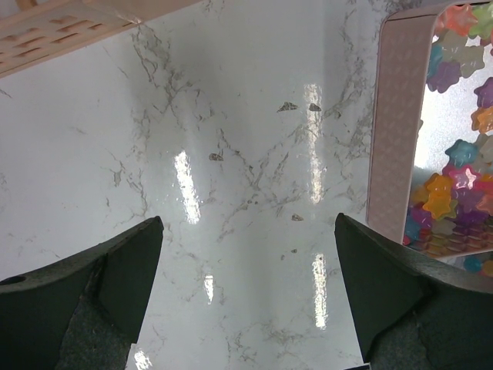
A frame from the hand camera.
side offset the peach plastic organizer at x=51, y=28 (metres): left by 0.079
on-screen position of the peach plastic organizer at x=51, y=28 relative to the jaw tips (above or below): above
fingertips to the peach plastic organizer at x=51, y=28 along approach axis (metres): 0.047
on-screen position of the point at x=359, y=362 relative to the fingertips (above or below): below
